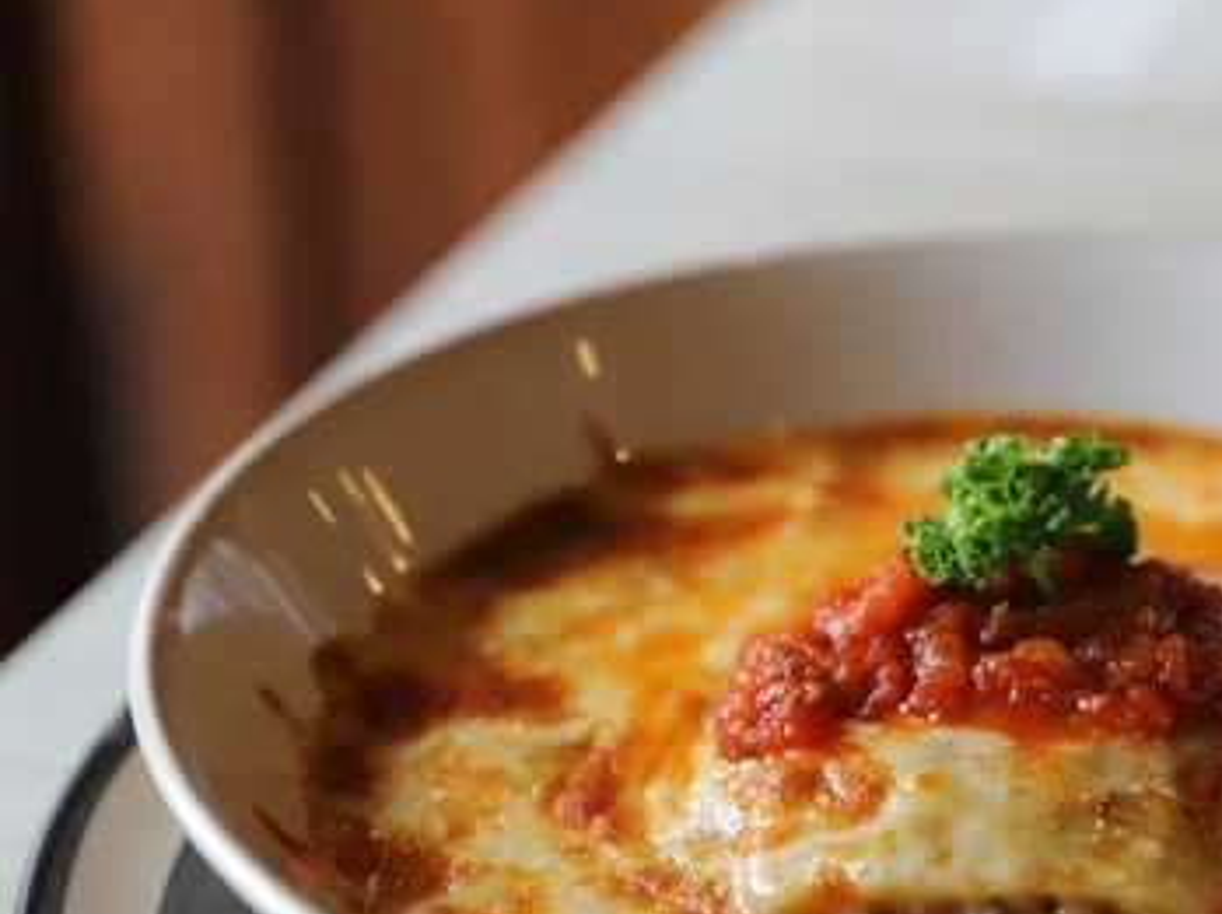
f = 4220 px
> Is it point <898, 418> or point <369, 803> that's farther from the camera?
The farther one is point <898, 418>.
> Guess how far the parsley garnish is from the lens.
It's about 46.7 cm away.
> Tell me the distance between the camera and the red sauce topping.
Looks like 45.9 cm.
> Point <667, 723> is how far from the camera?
Depth: 48.0 cm.
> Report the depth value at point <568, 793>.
Estimated at 46.7 cm.
